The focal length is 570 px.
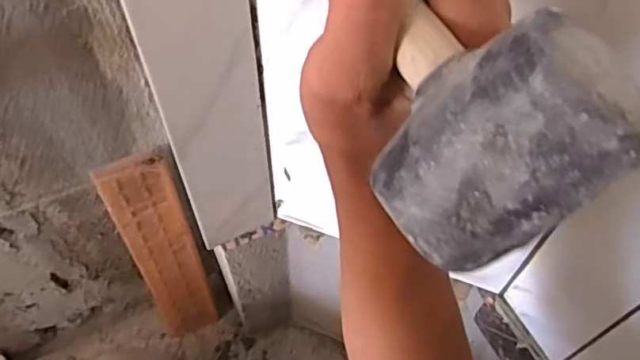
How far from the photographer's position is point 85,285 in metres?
0.845

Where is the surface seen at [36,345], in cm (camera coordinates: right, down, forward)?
(-45.5, 26.5, 91.1)

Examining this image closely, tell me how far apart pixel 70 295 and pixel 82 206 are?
224 millimetres

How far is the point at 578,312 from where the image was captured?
0.500 m

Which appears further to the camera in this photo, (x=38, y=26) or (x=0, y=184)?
(x=0, y=184)

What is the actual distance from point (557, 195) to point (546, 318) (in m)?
0.436

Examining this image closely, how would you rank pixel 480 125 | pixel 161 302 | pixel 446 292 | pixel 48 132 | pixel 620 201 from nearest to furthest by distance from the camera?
pixel 480 125, pixel 446 292, pixel 620 201, pixel 48 132, pixel 161 302

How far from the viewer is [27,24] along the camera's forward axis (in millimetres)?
478

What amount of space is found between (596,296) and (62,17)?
1.663 ft

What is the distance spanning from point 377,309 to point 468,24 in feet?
0.596

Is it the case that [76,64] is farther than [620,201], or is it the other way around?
[76,64]

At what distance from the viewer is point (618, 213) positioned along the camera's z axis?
0.408 meters

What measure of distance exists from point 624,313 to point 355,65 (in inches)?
14.48

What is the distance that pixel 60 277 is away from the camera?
79.5 centimetres

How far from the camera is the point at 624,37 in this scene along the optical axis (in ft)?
1.026

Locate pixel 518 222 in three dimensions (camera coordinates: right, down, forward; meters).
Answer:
(0.057, 0.012, 0.162)

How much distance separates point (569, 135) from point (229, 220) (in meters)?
0.480

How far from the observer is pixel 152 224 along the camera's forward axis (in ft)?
2.406

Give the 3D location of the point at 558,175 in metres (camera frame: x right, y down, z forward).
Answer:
(0.063, -0.001, 0.150)

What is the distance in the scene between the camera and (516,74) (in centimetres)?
15.0

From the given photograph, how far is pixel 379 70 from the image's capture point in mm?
187

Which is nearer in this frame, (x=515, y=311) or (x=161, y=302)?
(x=515, y=311)

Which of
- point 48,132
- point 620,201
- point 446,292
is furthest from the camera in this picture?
point 48,132
